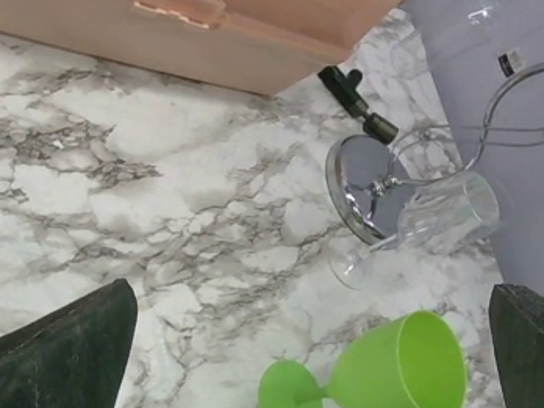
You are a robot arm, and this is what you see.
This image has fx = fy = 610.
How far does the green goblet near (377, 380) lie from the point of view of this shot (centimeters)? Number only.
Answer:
43.5
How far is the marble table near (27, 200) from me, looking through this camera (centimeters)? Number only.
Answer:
47.9
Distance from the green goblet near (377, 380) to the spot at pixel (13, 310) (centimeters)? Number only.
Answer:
26.0
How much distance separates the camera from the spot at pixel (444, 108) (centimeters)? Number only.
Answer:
100.4
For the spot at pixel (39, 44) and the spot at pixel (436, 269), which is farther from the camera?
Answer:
spot at pixel (436, 269)
